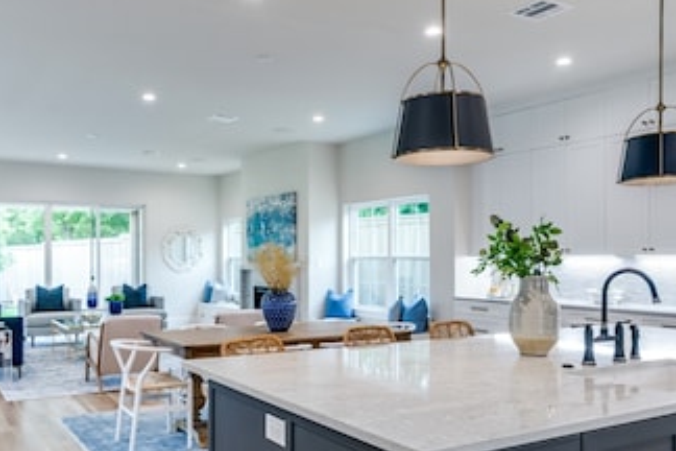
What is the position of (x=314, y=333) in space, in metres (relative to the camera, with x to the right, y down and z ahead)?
(-0.18, 0.80, 4.94)

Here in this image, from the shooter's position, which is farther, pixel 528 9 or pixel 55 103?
pixel 55 103

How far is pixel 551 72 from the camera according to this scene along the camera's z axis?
570 cm

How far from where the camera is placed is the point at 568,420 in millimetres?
1755

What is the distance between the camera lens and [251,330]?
521 centimetres

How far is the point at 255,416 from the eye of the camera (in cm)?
221

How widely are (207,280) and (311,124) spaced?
5.76m

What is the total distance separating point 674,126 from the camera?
215 inches

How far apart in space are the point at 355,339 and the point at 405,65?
2368 millimetres

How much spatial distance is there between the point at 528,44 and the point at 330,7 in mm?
1644

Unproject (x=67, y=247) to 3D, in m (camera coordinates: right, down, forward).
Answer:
(-4.65, 0.38, 11.26)

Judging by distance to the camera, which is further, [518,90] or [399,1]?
[518,90]

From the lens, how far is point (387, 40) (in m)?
4.85

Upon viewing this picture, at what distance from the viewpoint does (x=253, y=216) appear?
10021mm

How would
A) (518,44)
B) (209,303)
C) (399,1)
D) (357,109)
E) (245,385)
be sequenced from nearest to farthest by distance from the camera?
(245,385)
(399,1)
(518,44)
(357,109)
(209,303)

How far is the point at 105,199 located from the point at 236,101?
19.3 ft

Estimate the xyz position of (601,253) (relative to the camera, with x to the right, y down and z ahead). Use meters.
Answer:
(2.30, 0.25, 5.93)

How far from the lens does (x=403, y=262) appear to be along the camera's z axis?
8.16 meters

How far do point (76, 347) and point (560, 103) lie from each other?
6.91 metres

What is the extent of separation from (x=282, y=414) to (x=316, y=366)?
494mm

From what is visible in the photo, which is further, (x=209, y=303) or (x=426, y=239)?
(x=209, y=303)

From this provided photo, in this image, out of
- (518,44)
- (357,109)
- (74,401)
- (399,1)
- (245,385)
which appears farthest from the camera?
(357,109)

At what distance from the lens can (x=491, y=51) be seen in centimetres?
513
